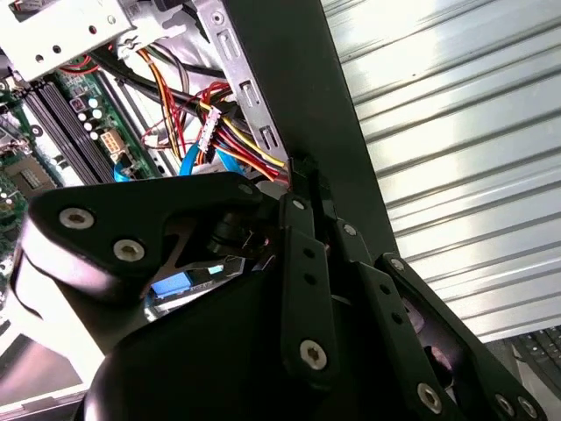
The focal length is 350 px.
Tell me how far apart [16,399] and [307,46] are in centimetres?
35.9

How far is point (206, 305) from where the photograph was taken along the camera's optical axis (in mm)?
73

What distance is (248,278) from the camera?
0.087 m

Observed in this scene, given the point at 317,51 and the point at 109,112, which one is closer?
the point at 317,51

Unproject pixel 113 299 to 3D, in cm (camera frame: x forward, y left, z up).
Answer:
(7.1, 3.4, -1.9)

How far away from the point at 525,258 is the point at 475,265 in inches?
2.20

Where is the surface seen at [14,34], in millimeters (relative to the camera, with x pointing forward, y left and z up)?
(152, 117, 77)

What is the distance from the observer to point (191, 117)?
31.2cm

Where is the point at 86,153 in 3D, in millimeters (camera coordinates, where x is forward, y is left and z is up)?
(327, 183, 53)

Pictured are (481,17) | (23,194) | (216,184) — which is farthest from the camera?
(23,194)

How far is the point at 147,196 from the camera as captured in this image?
8.7 cm

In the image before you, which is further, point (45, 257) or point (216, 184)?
point (216, 184)

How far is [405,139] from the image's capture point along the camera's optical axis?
0.340 metres

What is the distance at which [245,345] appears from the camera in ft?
0.226

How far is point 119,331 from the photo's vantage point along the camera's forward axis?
7.2 centimetres

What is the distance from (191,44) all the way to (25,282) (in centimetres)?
27.7

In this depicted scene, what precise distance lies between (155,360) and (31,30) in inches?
6.50

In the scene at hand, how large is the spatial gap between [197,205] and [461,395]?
8.5 cm

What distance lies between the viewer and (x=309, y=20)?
138 mm

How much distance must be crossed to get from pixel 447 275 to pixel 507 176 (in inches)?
5.32

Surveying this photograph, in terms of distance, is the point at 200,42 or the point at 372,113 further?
the point at 372,113

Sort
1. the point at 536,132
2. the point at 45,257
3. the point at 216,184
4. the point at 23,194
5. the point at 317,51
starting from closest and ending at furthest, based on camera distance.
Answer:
the point at 45,257
the point at 216,184
the point at 317,51
the point at 536,132
the point at 23,194

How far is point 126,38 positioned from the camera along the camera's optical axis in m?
0.246
